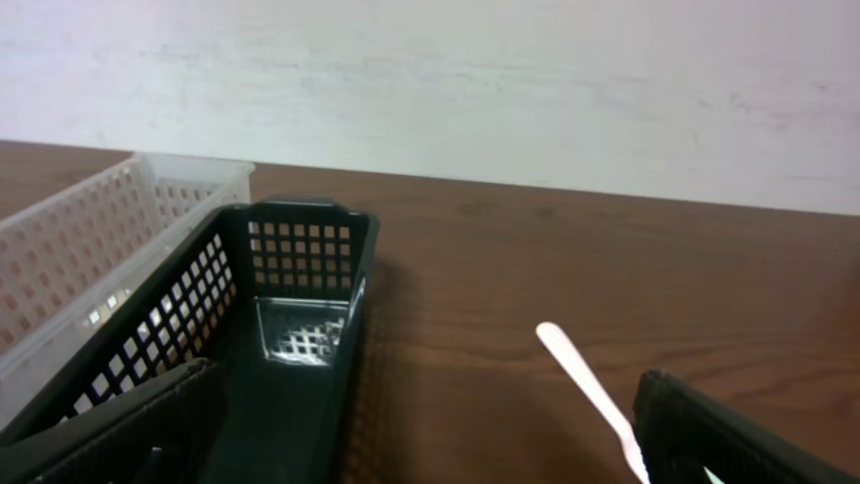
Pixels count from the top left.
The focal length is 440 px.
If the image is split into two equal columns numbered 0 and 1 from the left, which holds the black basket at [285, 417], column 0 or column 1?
column 0
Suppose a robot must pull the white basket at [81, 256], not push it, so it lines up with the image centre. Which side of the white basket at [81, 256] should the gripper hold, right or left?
right
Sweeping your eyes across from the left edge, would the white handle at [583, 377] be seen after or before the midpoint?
after
